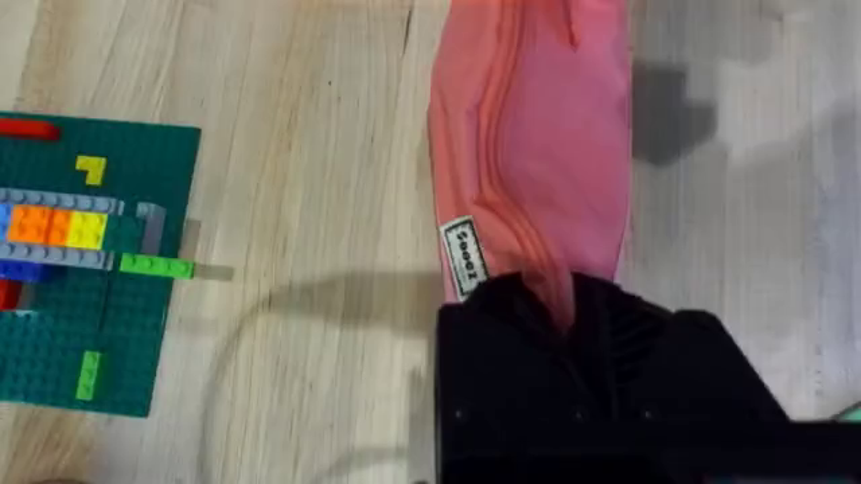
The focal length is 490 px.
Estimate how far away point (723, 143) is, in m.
0.268
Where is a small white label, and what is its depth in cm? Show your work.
Position in the image: (467, 264)
Edge pixels: (450, 262), (482, 253)
Size in the image = sqrt((482 - 450)^2 + (262 - 253)^2) = 33 px
True size: about 1.4 cm
Depth = focal length * true size / size in the image = 490 * 1.4 / 33 = 20.8 cm
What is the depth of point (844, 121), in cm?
26.7
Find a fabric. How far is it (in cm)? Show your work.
Position in the image: (530, 92)
Edge pixels: (433, 164), (628, 164)
Size in the image = 628 - 433 = 195 px
True size: about 8.0 cm
Depth = focal length * true size / size in the image = 490 * 8.0 / 195 = 20.1 cm
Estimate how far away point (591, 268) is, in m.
0.193
